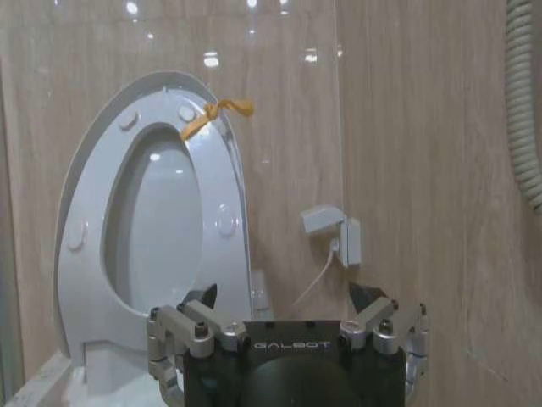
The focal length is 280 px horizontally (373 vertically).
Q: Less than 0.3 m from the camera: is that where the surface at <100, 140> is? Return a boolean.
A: False
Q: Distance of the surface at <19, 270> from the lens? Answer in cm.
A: Approx. 82.2 cm.
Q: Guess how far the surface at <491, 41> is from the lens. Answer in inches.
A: Approx. 11.9 in.
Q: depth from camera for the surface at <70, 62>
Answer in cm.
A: Approx. 84.3 cm.
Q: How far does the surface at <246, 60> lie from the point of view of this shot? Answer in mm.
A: Approx. 859 mm.
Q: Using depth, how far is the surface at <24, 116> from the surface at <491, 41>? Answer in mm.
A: Approx. 1159 mm.
